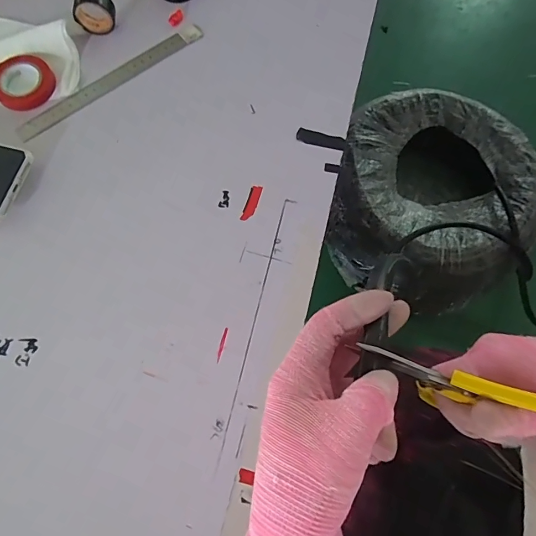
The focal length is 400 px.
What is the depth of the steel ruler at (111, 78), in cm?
42.0
